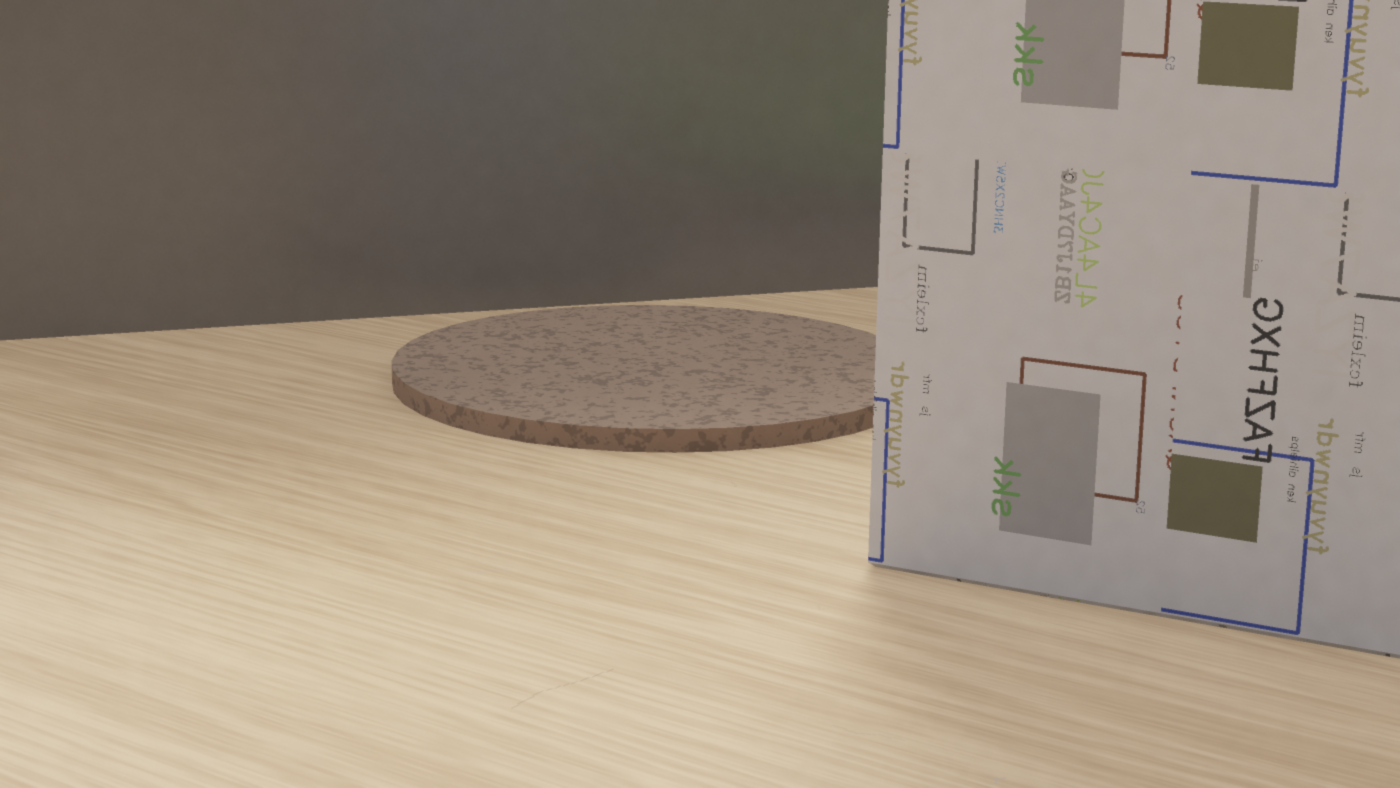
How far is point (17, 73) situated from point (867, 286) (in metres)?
0.185

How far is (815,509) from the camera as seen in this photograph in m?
0.354

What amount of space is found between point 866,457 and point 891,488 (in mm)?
60

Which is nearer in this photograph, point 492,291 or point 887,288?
point 887,288

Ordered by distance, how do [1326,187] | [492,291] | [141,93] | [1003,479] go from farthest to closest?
[492,291] → [141,93] → [1003,479] → [1326,187]

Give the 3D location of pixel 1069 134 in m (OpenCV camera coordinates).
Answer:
(0.047, -0.033, 0.300)

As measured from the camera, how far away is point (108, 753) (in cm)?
26.0

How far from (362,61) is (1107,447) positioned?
21.1 centimetres

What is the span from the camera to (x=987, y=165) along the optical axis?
306 millimetres

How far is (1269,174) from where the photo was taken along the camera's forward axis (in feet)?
0.950

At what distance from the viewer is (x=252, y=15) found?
1.492 ft

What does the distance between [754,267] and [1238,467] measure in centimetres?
21.7

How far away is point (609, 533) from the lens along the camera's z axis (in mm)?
341

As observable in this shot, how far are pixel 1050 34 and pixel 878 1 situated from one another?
20.6 cm

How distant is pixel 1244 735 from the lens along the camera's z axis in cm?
27.0

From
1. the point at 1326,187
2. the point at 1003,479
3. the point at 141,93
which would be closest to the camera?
the point at 1326,187

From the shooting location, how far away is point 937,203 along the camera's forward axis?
311 millimetres

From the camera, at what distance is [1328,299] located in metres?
0.289

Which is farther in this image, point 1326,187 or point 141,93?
point 141,93

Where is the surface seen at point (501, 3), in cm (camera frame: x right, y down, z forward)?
(-4.0, -7.9, 47.2)

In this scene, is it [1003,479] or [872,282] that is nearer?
[1003,479]

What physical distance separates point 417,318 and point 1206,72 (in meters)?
0.224

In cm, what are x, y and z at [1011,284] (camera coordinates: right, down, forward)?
(4.1, -1.4, 30.8)
